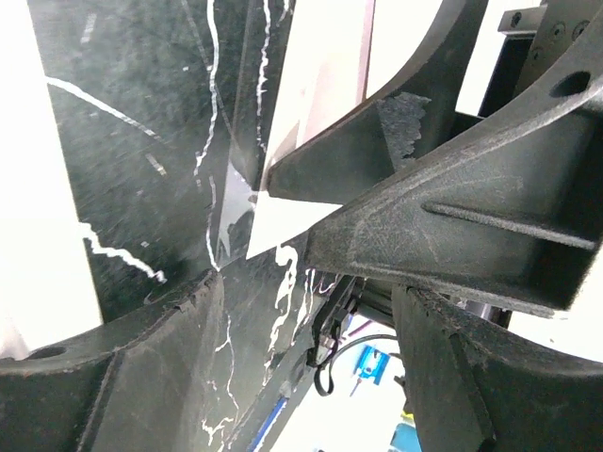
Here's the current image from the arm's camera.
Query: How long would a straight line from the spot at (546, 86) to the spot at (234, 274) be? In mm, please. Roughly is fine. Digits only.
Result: 132
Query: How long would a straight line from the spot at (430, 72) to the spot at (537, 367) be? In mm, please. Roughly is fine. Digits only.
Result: 138
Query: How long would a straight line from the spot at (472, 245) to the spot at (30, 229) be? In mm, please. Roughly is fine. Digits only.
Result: 113
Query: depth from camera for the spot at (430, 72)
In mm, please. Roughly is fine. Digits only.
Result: 168
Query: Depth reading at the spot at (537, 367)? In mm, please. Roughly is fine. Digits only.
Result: 61
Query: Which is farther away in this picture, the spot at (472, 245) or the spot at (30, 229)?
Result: spot at (472, 245)
